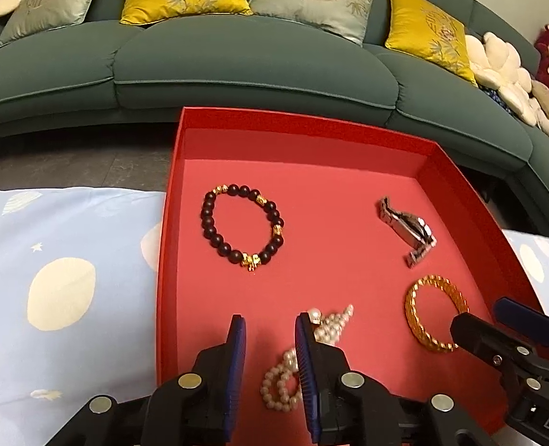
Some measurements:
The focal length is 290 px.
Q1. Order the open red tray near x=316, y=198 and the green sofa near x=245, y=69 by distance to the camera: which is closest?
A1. The open red tray

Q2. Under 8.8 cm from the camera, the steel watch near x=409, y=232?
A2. No

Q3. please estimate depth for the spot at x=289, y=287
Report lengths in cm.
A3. 17.3 cm

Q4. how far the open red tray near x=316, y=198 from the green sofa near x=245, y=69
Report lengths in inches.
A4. 19.5 in

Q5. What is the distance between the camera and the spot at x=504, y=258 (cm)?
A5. 17.9 cm

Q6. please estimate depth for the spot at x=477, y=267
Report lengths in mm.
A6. 206 mm

